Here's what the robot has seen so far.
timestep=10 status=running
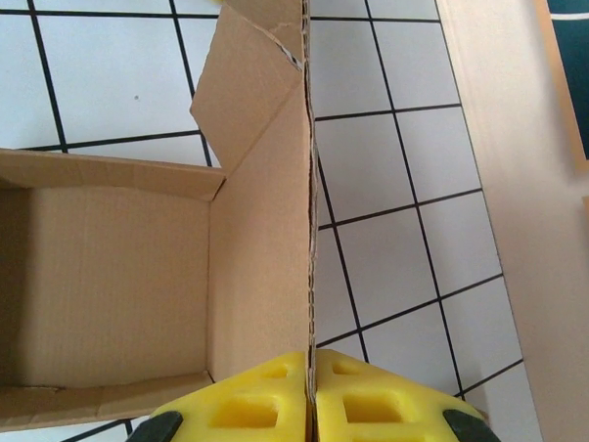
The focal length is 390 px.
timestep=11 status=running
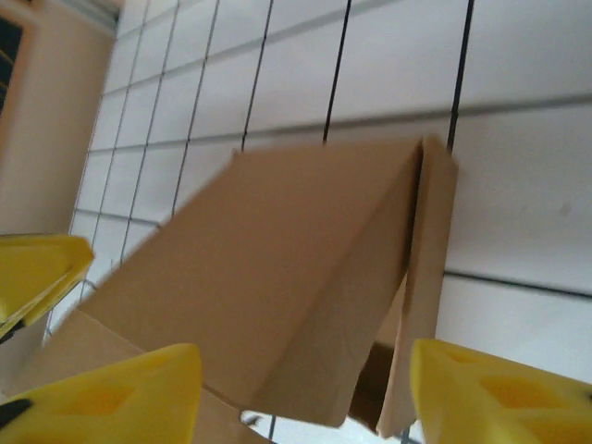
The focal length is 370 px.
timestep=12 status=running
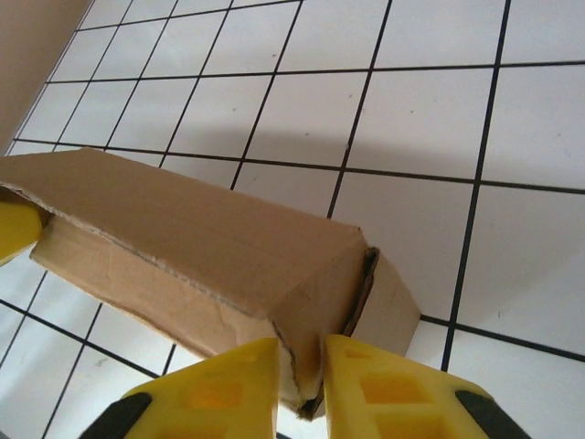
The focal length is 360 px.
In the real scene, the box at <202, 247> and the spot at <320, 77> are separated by 0.29 m, point to point.
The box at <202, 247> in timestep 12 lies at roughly 0.10 m from the camera.
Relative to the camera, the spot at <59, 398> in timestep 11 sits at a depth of 0.07 m.
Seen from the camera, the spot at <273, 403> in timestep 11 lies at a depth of 0.12 m.
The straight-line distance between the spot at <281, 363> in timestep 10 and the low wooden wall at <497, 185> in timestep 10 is 0.41 m.
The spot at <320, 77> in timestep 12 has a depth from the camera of 0.34 m.
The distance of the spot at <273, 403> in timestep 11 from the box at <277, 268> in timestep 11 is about 0.06 m.
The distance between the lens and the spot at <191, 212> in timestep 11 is 0.23 m.
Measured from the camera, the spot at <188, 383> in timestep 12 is 0.07 m away.
